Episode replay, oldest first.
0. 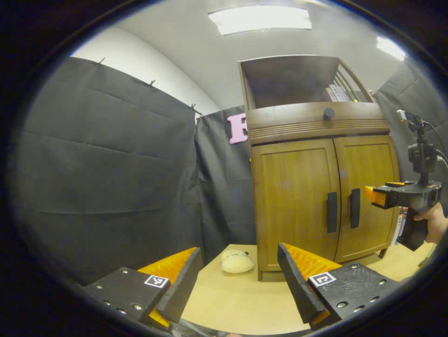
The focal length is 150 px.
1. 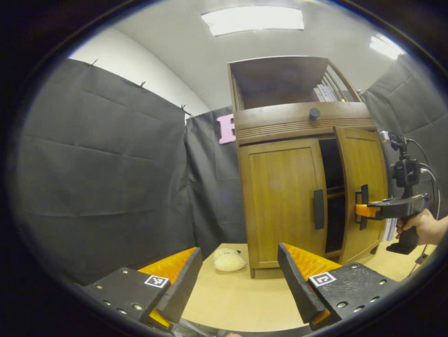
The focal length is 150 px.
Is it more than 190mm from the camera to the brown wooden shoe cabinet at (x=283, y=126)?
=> Yes.
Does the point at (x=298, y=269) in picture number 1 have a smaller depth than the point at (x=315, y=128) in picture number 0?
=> Yes.
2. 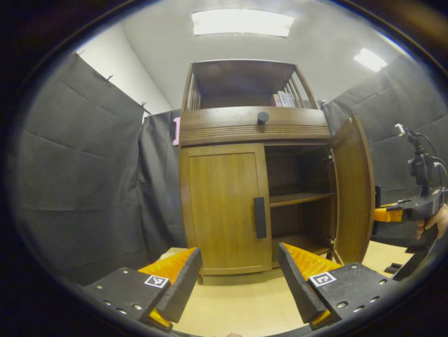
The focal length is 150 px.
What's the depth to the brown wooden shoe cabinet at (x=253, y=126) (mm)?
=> 341mm.
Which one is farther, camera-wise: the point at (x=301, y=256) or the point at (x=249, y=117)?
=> The point at (x=249, y=117).
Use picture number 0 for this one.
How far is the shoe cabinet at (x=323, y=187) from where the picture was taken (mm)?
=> 279mm.
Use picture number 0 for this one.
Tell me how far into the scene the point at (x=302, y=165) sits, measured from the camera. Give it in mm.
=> 305mm.
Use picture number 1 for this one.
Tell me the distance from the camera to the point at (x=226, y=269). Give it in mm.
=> 378mm.
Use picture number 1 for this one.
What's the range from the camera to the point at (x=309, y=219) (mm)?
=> 274mm.
